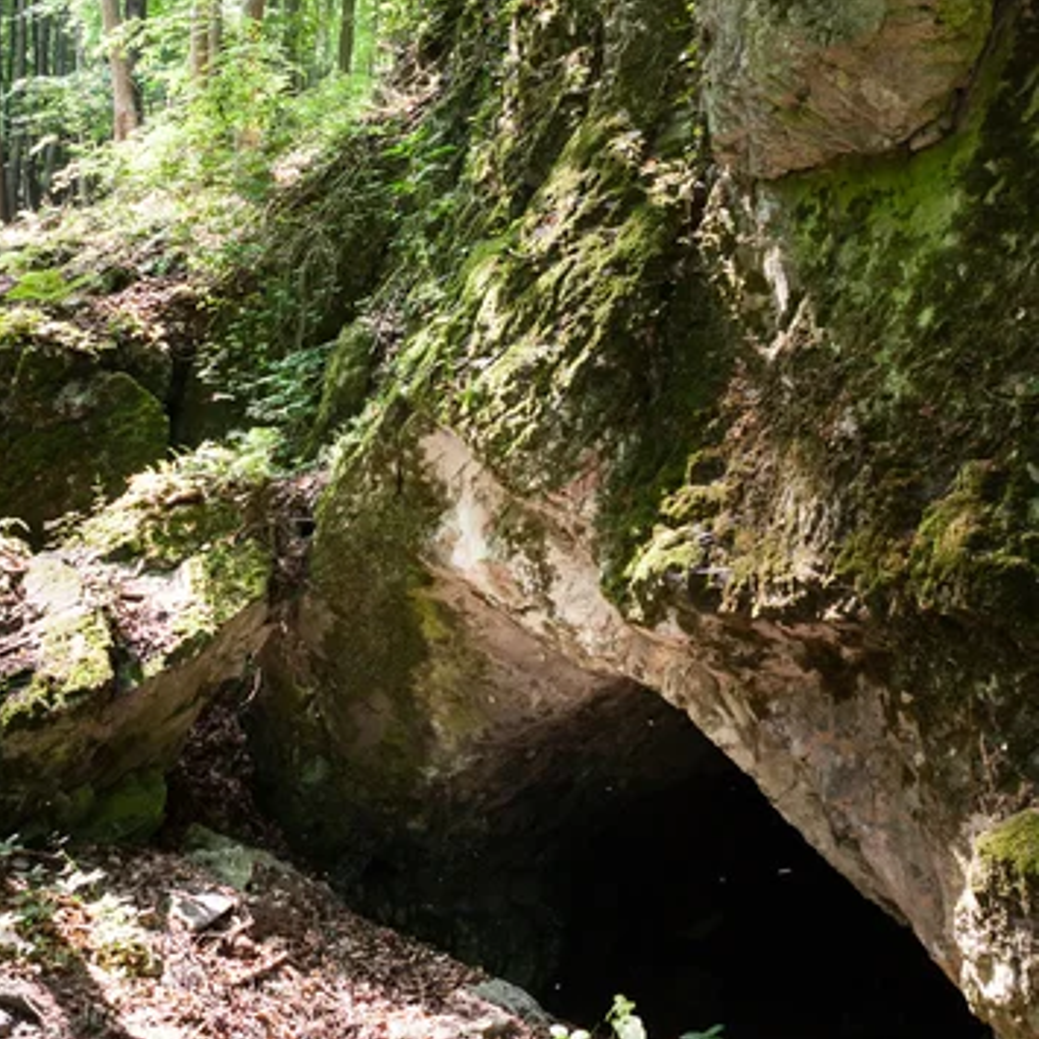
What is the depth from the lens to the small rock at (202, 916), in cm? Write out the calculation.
Edge pixels: (168, 911), (236, 912)
Actual size parallel to the image plane: about 30.0 cm
Apparent size = sqrt((236 - 168)^2 + (912 - 911)^2) = 68 px
Focal length: about 1150 px
Depth = focal length * actual size / apparent size = 1150 * 30.0 / 68 = 507.4 cm
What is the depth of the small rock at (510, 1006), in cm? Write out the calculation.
Edge pixels: (472, 985), (549, 1025)
Actual size parallel to the image plane: about 39.9 cm
Apparent size = sqrt((549 - 472)^2 + (1025 - 985)^2) = 87 px
Depth = focal length * actual size / apparent size = 1150 * 39.9 / 87 = 527.4 cm
